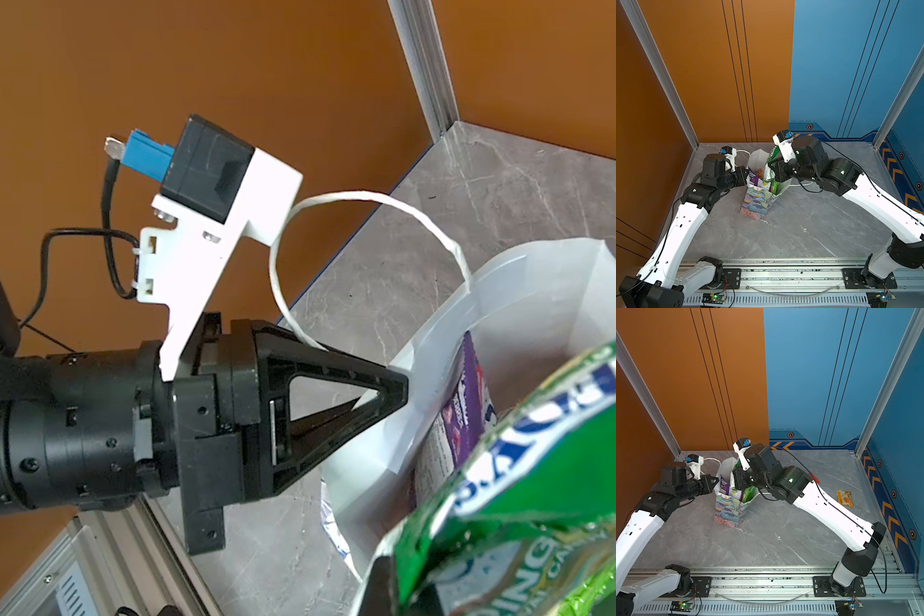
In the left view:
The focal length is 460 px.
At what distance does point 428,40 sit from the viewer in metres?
0.69

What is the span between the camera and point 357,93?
67.8 centimetres

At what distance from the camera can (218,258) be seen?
0.18m

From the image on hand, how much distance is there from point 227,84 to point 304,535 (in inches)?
19.48

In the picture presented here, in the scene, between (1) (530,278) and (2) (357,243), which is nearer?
(1) (530,278)

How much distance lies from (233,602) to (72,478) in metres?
0.41

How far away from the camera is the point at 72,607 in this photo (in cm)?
61.8

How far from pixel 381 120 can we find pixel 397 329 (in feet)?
1.07

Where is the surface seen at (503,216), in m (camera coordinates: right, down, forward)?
(0.273, -0.119, 0.598)

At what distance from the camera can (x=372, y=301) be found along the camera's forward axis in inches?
25.05

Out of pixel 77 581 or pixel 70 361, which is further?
pixel 77 581

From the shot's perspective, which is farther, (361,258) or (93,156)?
(361,258)

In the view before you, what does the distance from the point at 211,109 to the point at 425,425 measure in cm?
46.7

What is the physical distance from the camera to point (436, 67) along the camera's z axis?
2.333 ft

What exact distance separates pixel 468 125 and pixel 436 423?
0.62m

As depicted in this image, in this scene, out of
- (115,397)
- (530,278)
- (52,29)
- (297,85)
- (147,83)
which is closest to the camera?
(115,397)

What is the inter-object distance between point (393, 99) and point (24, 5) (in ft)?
1.51

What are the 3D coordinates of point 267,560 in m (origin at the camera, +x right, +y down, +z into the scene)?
(-0.038, 0.261, 0.519)

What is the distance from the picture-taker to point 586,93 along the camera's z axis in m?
0.54

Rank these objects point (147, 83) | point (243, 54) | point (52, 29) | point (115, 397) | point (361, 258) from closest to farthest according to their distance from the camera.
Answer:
point (115, 397) → point (52, 29) → point (147, 83) → point (243, 54) → point (361, 258)

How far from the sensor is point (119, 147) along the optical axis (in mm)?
194

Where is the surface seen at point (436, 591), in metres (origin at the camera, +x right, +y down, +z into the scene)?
(0.023, 0.047, 0.078)

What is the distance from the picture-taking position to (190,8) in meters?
0.53
